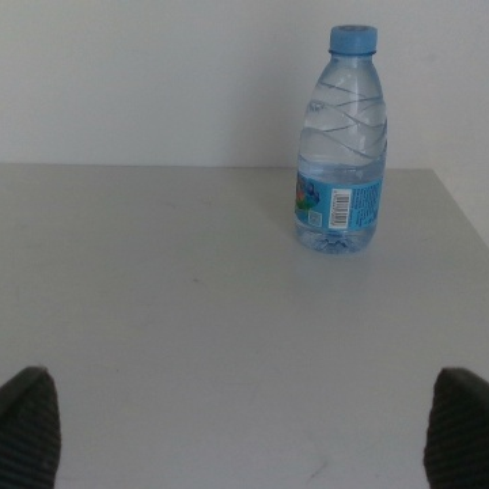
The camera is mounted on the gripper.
Going to the bottle seen at 342,137 and then back again, does the gripper move rightward first, in the camera's view?
Answer: yes
To slide the blue cap seen at 352,40 away from the centre of the photo, which side of it should I push, left or right?
Answer: left
Would the blue cap seen at 352,40 be in the half of this photo touching the neighbouring image if the neighbour went on the right?
Answer: yes
